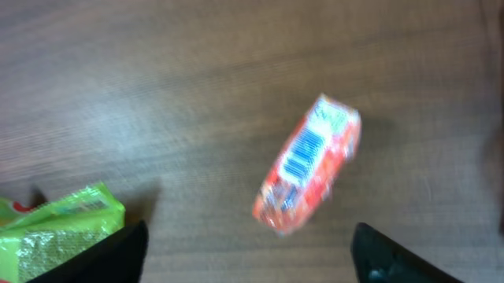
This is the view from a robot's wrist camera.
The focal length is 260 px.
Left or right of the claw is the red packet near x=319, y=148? right
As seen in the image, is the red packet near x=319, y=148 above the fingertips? yes
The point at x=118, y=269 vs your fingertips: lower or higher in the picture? lower
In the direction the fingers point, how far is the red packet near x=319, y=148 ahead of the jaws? approx. 1.7 inches
